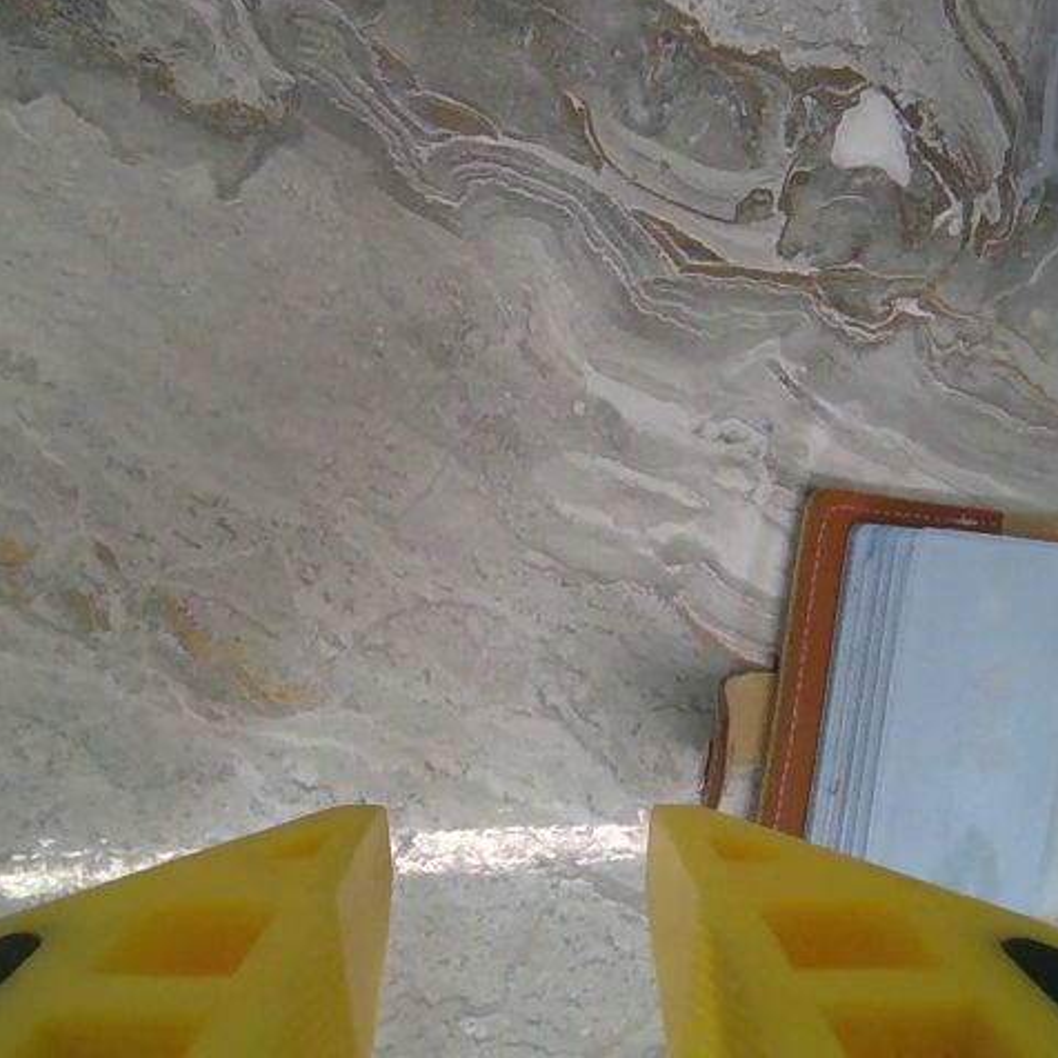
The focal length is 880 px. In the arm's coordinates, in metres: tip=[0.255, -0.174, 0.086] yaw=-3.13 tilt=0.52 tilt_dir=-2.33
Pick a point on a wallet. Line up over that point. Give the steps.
Wallet: pixel (987, 734)
Where the gripper would land: (373, 685)
Gap right in the picture ≈ 0.142 m
Gap up in the picture ≈ -0.023 m
Picture right, in the arm's axes = (cos(yaw), sin(yaw)) = (cos(-3.13), sin(-3.13)) = (-1.000, -0.012)
Picture up, in the arm's axes = (-sin(yaw), cos(yaw)) = (0.012, -1.000)
Move = gap right × picture right + gap up × picture up = 0.142 × (-1.000, -0.012) + (-0.023) × (0.012, -1.000) = (-0.142, 0.021) m
Target = tip + move = (0.255, -0.174) + (-0.142, 0.021) = (0.113, -0.153) m
Length of the move = √((-0.142)² + 0.021²) = 0.144 m
Lined up to begin with (within 0.02 m)? 0.144 ≥ 0.02, so no
